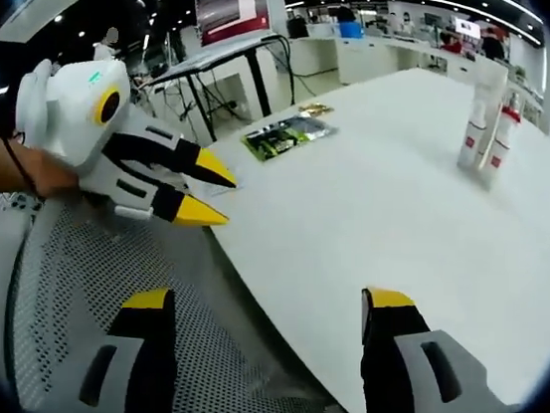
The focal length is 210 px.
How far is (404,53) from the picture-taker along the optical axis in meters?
1.893

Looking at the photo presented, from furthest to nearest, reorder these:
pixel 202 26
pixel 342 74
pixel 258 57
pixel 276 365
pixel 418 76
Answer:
pixel 342 74 > pixel 258 57 > pixel 418 76 > pixel 202 26 > pixel 276 365

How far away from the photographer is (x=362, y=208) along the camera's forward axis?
0.241 m

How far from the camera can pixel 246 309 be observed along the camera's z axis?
18.3 cm

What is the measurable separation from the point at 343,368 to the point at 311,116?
1.441ft

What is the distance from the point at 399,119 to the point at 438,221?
0.284 m

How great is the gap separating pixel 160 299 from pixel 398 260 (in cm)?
21.1

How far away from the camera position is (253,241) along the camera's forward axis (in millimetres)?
238

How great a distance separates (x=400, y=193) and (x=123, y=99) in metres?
0.312

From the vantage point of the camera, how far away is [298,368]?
138mm

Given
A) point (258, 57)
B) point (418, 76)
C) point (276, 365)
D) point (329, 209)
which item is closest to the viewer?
point (276, 365)

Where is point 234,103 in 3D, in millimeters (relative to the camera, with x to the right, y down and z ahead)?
(-421, -1071, 1988)

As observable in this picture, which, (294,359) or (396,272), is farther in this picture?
(396,272)

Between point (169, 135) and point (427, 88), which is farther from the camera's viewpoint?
point (427, 88)

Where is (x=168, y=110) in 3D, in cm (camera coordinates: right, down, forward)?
(-85.9, -77.2, 142.3)

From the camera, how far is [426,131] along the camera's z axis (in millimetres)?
337

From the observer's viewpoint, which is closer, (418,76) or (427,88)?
(427,88)

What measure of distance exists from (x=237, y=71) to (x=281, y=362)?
79.32 inches

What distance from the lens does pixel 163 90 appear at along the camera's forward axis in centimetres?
129.5

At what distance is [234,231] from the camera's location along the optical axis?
251mm

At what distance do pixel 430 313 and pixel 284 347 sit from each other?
14.1cm

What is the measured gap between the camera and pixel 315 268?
0.202m

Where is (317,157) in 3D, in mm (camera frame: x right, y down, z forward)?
(68, -77, 323)
